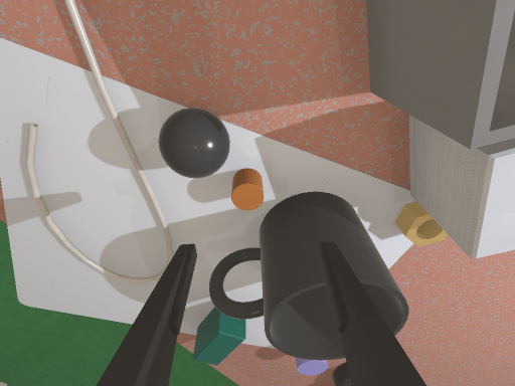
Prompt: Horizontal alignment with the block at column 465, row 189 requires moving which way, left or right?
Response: From what I can see, right.

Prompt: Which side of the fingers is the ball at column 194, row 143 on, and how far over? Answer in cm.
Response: About 3.1 cm to the left, I think.

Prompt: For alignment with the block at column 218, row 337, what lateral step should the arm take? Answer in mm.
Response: 34 mm to the left.

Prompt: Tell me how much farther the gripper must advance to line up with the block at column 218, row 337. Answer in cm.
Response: About 4.8 cm along the axis.

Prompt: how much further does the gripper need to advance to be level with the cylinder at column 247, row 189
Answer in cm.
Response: 6.6 cm in the pointing direction.

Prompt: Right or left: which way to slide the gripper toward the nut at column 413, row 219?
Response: I'm going with right.

